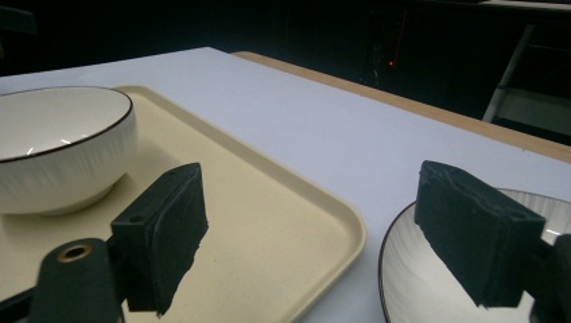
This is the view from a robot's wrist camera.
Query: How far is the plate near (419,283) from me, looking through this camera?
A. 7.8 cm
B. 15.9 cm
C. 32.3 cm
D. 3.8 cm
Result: B
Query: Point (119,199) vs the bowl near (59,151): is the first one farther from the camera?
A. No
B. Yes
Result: B
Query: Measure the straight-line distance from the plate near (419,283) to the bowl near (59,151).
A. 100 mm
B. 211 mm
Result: B
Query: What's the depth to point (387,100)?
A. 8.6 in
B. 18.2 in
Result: B
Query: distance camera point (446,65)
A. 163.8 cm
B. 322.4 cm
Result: A
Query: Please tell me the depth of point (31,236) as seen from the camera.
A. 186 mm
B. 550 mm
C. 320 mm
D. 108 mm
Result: A
